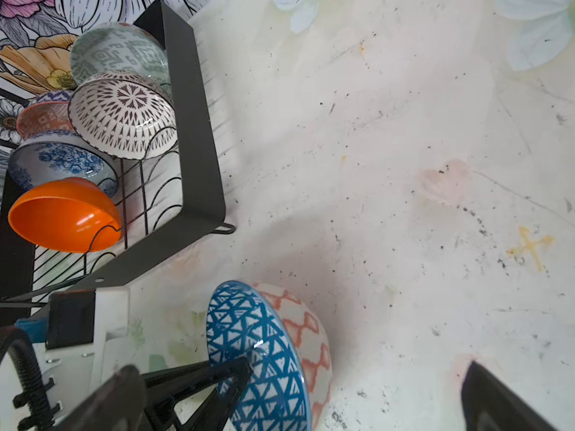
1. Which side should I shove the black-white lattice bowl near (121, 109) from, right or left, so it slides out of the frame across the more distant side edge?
left
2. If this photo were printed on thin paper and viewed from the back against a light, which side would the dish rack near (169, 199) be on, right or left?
right
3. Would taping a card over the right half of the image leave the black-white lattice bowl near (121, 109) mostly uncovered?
yes
